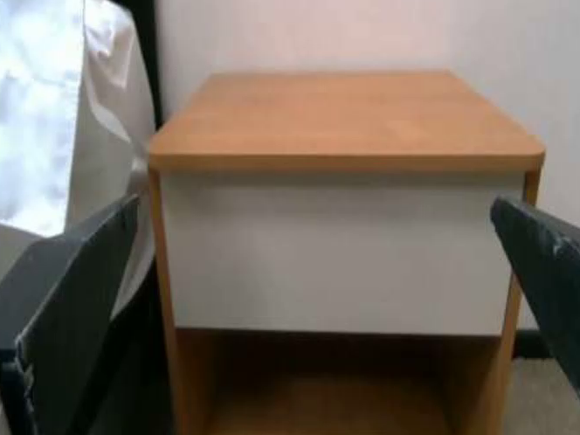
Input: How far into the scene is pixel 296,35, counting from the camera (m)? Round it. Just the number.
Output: 0.69
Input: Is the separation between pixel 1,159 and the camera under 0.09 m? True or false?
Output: False.
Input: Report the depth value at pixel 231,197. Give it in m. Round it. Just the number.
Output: 0.43
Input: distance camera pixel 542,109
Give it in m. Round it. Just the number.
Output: 0.71
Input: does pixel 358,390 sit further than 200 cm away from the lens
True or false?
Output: False.
